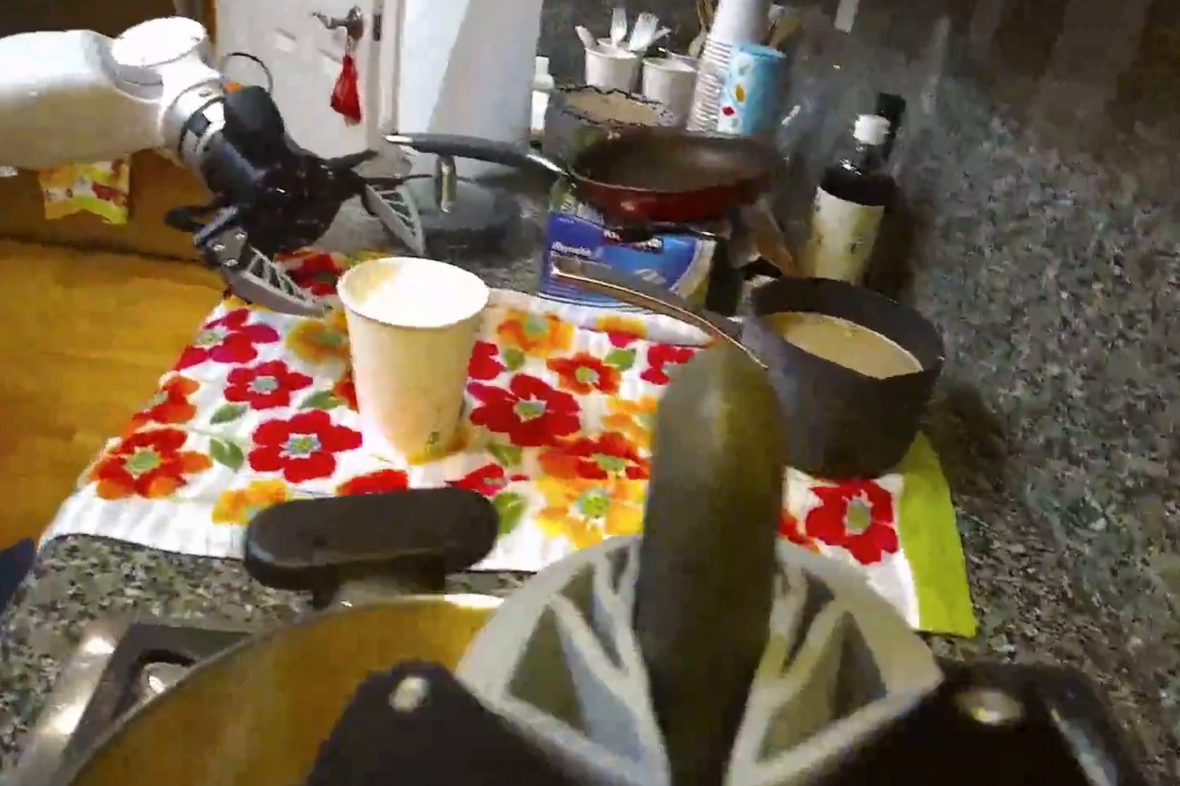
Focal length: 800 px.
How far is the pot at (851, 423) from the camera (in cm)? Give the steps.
Actual size ≈ 27.5 cm
Edges: (566, 257), (921, 418)
Apparent size = √((921 − 566)² + (418 − 257)²) = 390 px
Distance from the camera = focal length × actual size ÷ apparent size = 800 × 27.5 ÷ 390 = 56.4 cm
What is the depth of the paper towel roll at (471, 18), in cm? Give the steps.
Actual size ≈ 15.0 cm
Edges: (405, 12), (539, 26)
Apparent size = √((539 − 405)² + (26 − 12)²) = 135 px
Distance from the camera = focal length × actual size ÷ apparent size = 800 × 15.0 ÷ 135 = 88.9 cm
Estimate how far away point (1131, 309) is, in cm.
50.5
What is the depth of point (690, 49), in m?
1.50
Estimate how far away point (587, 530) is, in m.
0.47
